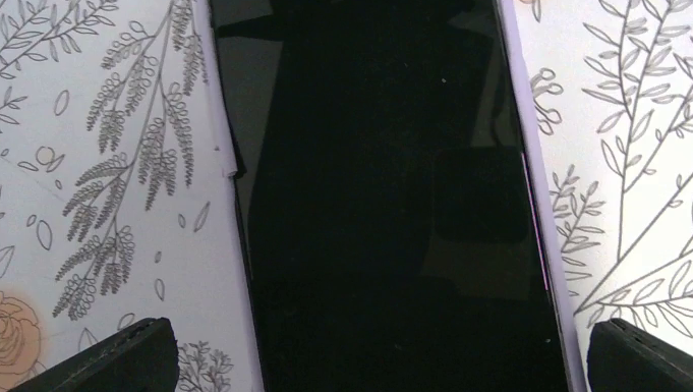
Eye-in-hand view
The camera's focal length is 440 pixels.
A string stretched from the black-screened phone at (x=390, y=194) to the spot at (x=351, y=39) would measure 4 centimetres.
The actual distance between the spot at (x=376, y=382) and the spot at (x=184, y=62) is close to 10 centimetres.
Measured from the camera, the black-screened phone at (x=390, y=194) is 11 centimetres away.
The estimated distance from the spot at (x=267, y=322) to the spot at (x=200, y=193) is 4 centimetres.
From the camera, the spot at (x=513, y=178) is more distant than the spot at (x=649, y=351) by 3 centimetres.
The z-distance from the camera to the spot at (x=351, y=39) is 11 centimetres.
